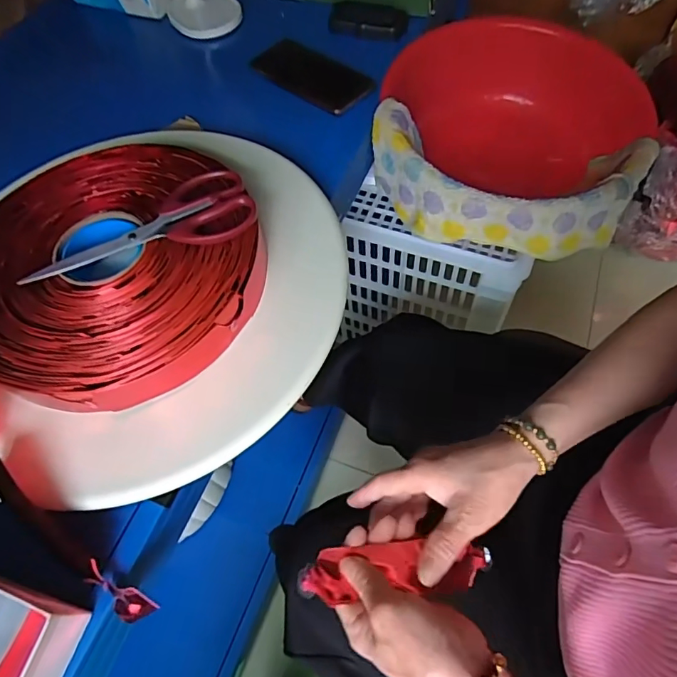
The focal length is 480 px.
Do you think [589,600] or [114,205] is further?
[114,205]

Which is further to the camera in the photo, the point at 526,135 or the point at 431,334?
the point at 526,135

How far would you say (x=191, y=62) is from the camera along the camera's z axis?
2.416 feet

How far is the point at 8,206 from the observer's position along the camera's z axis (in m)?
0.462

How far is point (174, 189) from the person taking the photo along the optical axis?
45.4 centimetres

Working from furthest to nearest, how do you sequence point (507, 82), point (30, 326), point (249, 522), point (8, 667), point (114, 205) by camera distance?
point (249, 522) > point (507, 82) > point (114, 205) > point (30, 326) > point (8, 667)

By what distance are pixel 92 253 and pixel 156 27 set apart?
0.524 m

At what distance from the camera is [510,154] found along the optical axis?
27.93 inches

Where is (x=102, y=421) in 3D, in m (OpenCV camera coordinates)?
(-0.190, 0.067, 0.393)

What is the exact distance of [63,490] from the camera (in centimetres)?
36.8

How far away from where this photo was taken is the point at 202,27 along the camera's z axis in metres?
0.705

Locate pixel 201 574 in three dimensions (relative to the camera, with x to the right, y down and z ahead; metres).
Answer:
(-0.232, 0.402, 0.829)

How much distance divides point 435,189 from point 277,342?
0.258 m

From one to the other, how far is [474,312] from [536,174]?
0.227 m

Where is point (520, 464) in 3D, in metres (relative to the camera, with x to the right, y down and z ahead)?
(0.128, 0.088, 0.332)

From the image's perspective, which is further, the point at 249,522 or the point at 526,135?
the point at 249,522

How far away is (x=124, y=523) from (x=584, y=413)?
35.7cm

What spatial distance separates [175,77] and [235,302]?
554 mm

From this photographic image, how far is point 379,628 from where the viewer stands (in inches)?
11.74

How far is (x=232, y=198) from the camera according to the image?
0.433m

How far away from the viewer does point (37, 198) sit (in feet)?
1.519

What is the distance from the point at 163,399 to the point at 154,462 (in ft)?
0.170

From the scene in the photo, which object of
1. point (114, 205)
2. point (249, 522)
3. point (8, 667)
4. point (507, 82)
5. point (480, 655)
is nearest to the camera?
point (480, 655)
